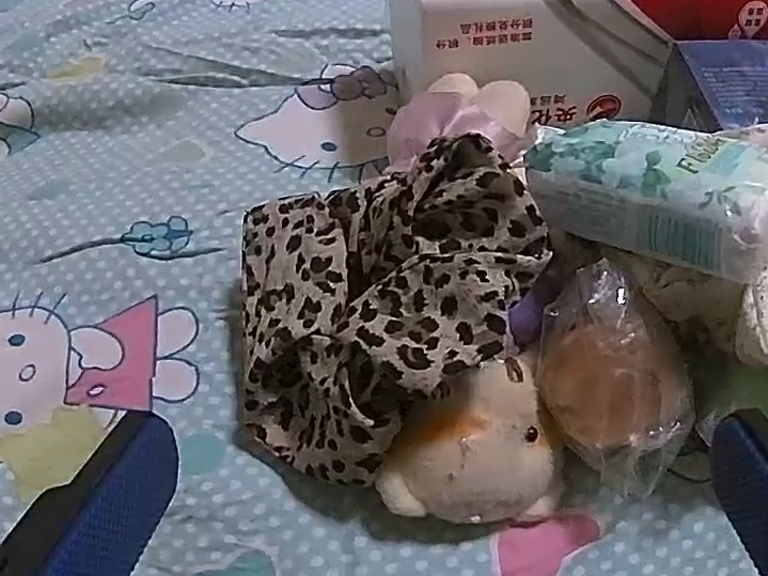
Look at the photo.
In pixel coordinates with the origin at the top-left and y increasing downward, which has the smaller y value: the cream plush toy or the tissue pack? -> the tissue pack
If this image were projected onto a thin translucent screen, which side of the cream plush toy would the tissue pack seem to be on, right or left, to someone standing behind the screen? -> left
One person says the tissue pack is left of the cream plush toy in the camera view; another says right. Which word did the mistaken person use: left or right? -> left
